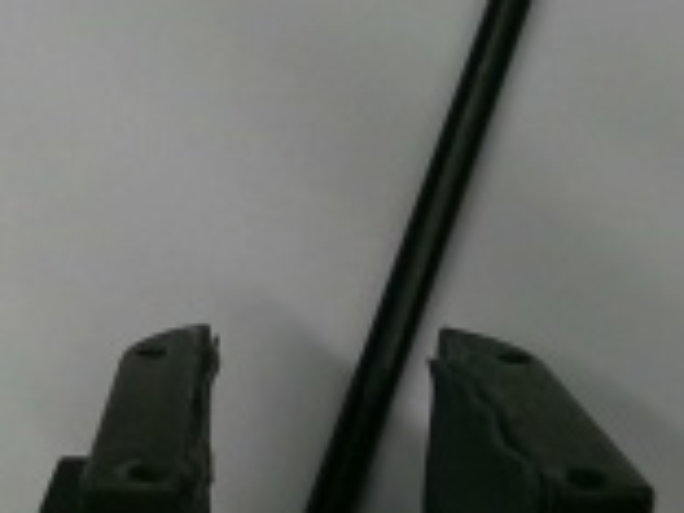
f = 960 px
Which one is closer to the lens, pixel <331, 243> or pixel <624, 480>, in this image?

Pixel <624, 480>.

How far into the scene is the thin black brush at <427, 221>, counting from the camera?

13.0 centimetres.

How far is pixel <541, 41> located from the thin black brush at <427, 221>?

3.1 centimetres.

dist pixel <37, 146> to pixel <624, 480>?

9.5 centimetres.

